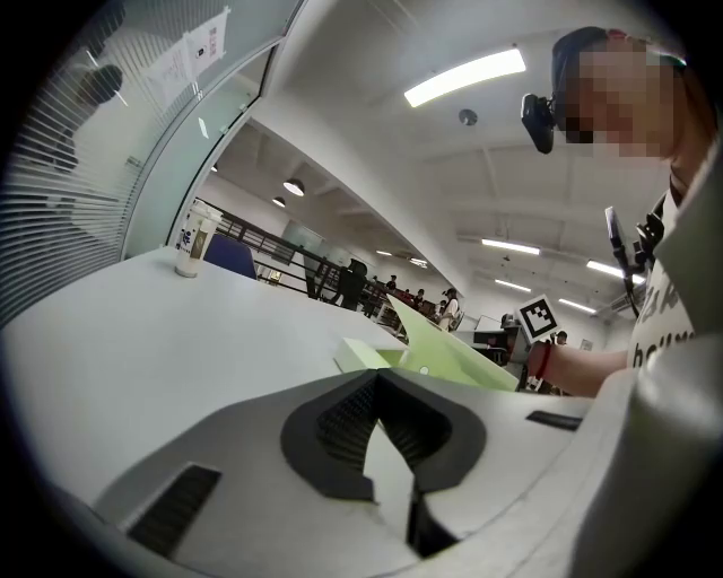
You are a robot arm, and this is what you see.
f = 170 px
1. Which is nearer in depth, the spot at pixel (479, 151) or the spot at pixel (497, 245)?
The spot at pixel (479, 151).
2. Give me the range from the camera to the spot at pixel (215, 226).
1ft.
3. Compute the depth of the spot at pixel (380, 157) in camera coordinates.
8ft.
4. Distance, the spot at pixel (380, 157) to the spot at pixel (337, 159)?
3ft.
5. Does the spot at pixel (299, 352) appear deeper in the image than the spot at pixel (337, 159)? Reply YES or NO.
NO.
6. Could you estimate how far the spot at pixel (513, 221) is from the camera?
10ft.
